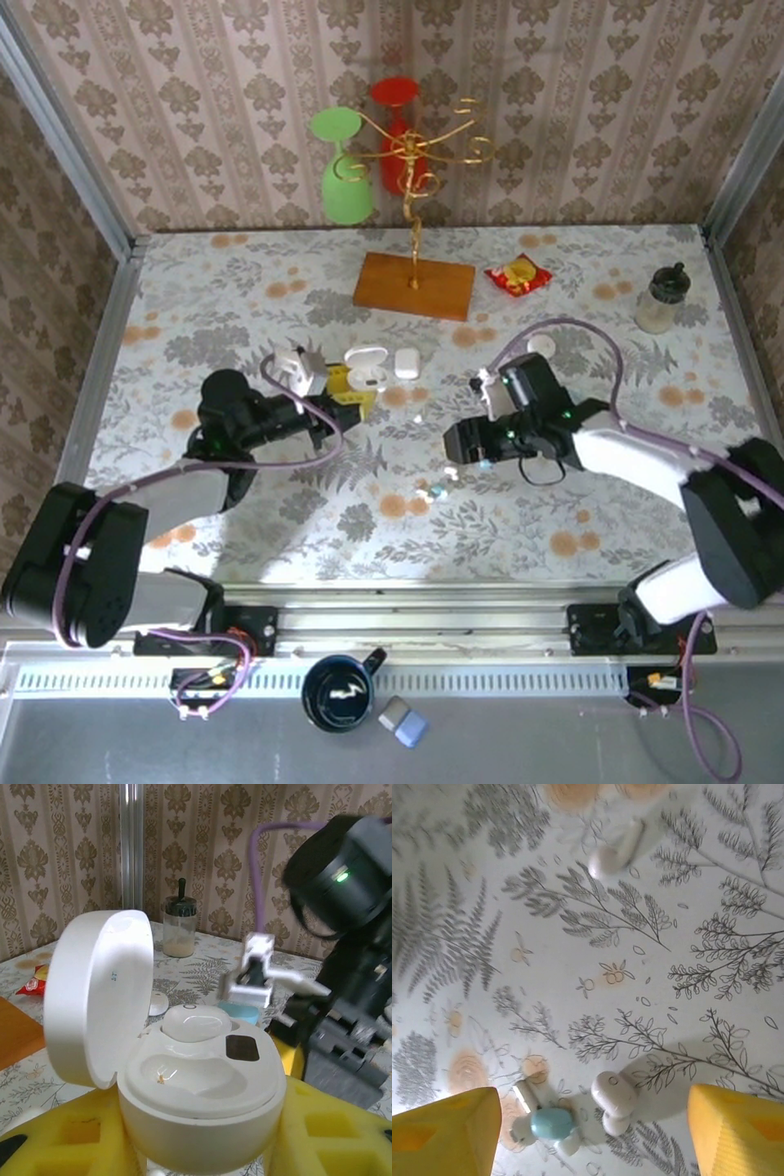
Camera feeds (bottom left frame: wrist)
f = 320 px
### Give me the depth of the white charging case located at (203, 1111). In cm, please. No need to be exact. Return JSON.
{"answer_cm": 6}

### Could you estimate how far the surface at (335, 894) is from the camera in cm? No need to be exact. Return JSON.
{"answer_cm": 22}

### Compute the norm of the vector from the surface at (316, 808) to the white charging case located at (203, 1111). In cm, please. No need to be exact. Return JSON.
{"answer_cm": 71}

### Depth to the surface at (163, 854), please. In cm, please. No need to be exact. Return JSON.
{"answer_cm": 80}

